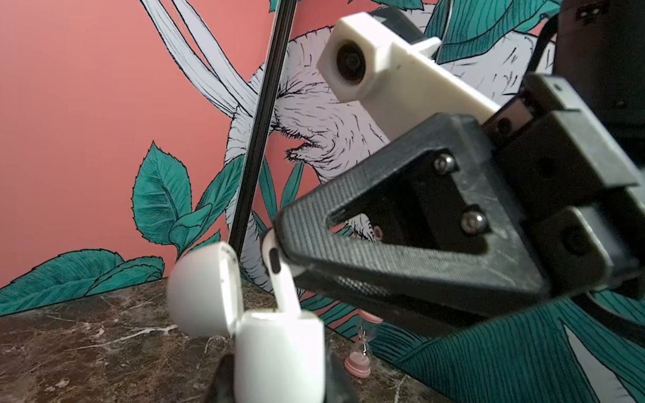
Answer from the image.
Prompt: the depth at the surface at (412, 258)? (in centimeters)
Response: 11.4 centimetres.

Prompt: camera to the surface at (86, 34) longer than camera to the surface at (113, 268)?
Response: No.

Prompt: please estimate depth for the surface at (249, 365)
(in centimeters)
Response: 7.7 centimetres.

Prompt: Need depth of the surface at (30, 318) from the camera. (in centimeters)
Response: 49.6 centimetres.

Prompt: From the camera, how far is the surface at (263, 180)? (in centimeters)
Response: 93.6 centimetres.

